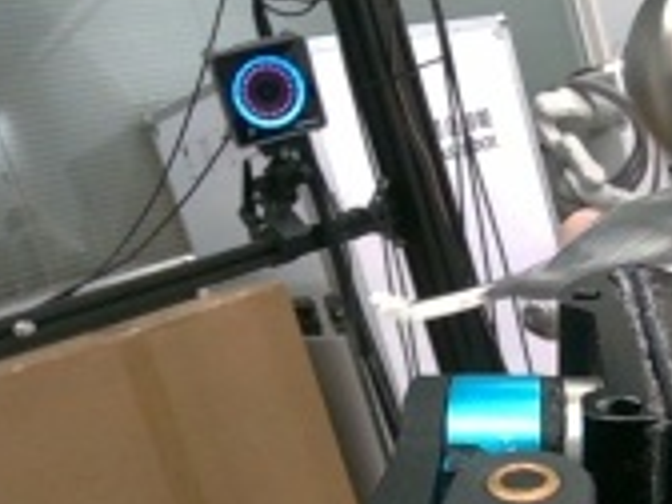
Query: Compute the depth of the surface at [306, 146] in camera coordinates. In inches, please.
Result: 51.5 in
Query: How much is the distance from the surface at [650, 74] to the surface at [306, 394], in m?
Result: 2.048 m
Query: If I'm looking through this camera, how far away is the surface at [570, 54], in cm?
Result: 354.6 cm
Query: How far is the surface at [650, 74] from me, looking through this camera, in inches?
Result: 5.4 in
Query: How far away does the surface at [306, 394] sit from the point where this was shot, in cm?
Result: 214.8 cm
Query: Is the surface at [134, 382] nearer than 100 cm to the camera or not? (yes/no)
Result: no
